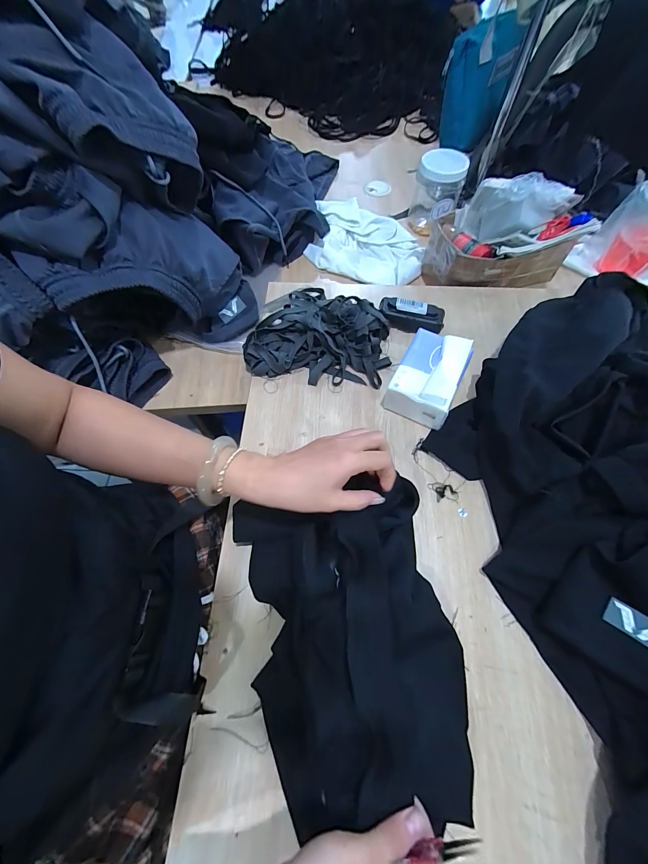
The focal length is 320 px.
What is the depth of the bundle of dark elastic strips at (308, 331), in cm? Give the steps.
Endpoints: (246, 338), (391, 363)
True size ≈ 23.4 cm
Apparent size = √((391 - 246)² + (363 - 338)²) = 147 px
Distance = focal length × true size / apparent size = 320 × 23.4 / 147 = 50.9 cm
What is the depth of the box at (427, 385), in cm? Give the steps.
Endpoints: (453, 335), (415, 422)
True size ≈ 13.5 cm
Apparent size = √((453 - 415)² + (422 - 335)²) = 95 px
Distance = focal length × true size / apparent size = 320 × 13.5 / 95 = 45.5 cm
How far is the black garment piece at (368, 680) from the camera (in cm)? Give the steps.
Endpoints: (396, 482), (441, 837)
True size ≈ 37.3 cm
Apparent size = √((441 - 396)² + (837 - 482)²) = 358 px
Distance = focal length × true size / apparent size = 320 × 37.3 / 358 = 33.3 cm
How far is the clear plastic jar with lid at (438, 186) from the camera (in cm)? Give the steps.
Endpoints: (448, 148), (426, 236)
True size ≈ 18.7 cm
Apparent size = √((448 - 426)² + (236 - 148)²) = 91 px
Distance = focal length × true size / apparent size = 320 × 18.7 / 91 = 65.8 cm
